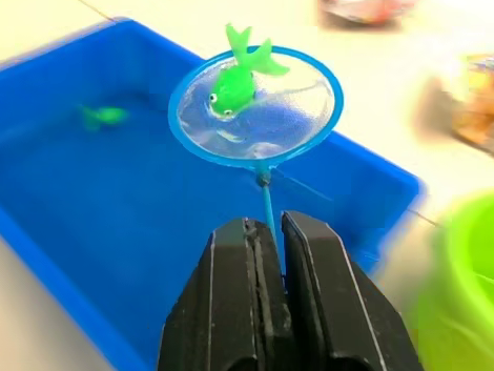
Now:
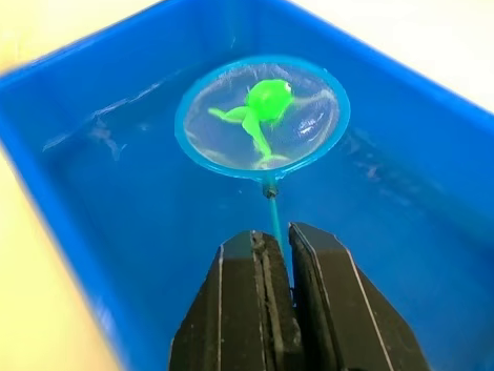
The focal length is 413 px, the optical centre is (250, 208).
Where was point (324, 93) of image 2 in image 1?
moved
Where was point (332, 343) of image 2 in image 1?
on the gripper
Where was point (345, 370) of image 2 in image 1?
on the gripper
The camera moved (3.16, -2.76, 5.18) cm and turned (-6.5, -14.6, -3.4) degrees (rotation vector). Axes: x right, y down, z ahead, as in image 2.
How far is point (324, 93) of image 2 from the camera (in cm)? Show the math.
In image 1: it moved, so can't triangulate
Depth ≈ 17.9 cm
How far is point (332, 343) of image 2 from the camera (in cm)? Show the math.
In image 1: it moves with the camera, so can't triangulate
Depth ≈ 5.9 cm
